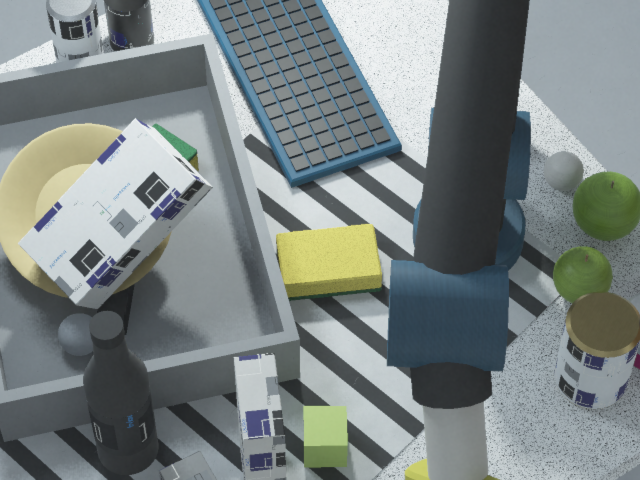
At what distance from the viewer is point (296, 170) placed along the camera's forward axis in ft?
6.597

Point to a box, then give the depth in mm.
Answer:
(260, 418), 1653 mm

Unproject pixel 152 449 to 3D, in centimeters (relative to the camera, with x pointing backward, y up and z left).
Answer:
(-181.6, -20.3, 16.2)

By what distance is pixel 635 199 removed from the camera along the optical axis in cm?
194.1

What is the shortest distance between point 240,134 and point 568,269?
369mm

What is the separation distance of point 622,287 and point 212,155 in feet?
1.517

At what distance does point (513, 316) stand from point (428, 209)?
392 millimetres

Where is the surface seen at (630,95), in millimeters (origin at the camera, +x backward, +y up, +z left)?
(-3012, 232, -499)

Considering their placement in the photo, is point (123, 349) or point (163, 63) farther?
point (163, 63)

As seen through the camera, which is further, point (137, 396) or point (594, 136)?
point (594, 136)

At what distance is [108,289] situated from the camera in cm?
187.4

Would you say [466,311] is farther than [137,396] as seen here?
No

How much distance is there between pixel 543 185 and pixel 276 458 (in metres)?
0.512

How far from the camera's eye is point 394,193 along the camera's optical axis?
2.014 m

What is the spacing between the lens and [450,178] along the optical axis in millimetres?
1559

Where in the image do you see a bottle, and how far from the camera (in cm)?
(119,399), 170.7 cm

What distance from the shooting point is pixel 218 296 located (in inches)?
76.27

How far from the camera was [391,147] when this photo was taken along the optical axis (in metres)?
2.033

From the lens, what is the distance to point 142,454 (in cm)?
180.3
